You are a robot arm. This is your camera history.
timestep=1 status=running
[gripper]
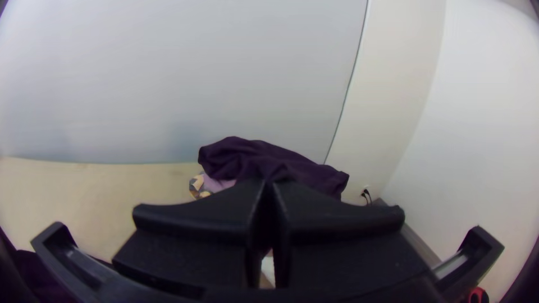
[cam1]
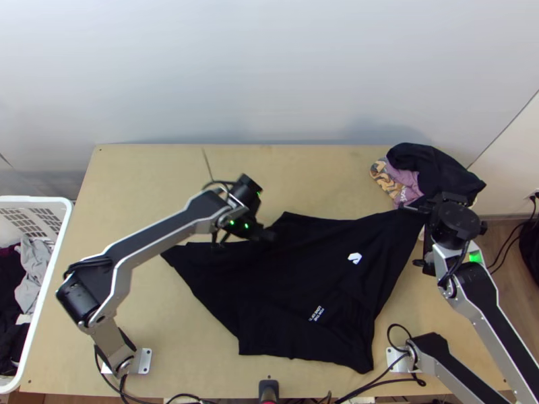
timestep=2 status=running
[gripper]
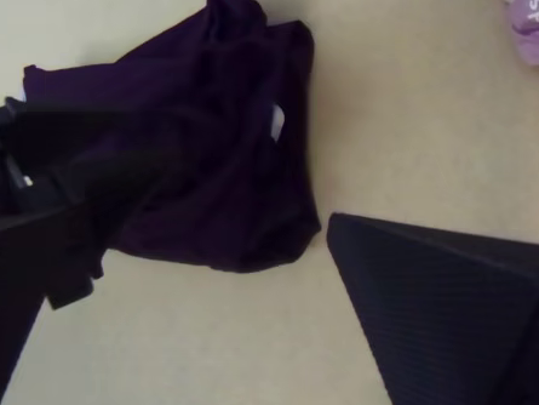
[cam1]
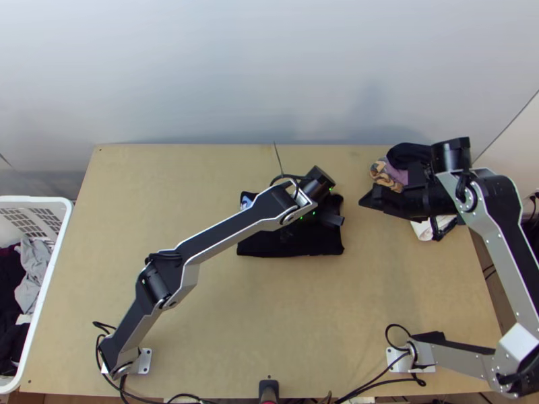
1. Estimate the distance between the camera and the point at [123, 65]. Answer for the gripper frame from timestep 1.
34.9 cm
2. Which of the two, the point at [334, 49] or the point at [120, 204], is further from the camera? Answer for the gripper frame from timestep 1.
The point at [334, 49]
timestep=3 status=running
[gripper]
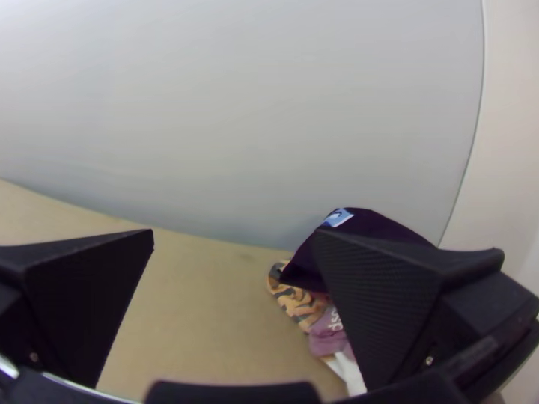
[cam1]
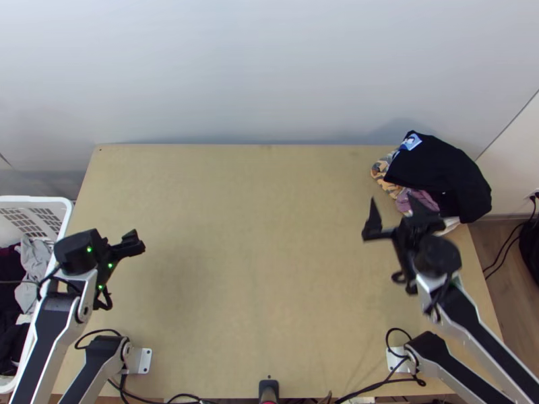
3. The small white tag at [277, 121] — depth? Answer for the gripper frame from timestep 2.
32.5 cm
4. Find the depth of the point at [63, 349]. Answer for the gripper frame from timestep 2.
43.3 cm
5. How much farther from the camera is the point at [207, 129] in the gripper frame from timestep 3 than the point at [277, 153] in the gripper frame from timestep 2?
16.5 cm
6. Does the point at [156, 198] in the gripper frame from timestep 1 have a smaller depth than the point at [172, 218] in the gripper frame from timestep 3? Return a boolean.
True
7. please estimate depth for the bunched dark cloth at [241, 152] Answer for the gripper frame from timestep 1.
30.8 cm
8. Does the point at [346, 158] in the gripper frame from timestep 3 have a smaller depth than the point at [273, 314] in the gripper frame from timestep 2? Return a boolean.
False
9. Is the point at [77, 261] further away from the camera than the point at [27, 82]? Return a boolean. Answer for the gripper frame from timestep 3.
False
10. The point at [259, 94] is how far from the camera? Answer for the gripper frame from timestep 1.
55.0 cm
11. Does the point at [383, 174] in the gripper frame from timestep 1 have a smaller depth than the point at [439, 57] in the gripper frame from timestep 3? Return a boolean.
False
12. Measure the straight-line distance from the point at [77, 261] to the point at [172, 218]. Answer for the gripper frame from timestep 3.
53.8 cm
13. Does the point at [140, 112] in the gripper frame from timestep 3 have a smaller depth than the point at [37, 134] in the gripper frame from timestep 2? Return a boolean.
False
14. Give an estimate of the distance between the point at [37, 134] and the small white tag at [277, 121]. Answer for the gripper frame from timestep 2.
18.1 cm
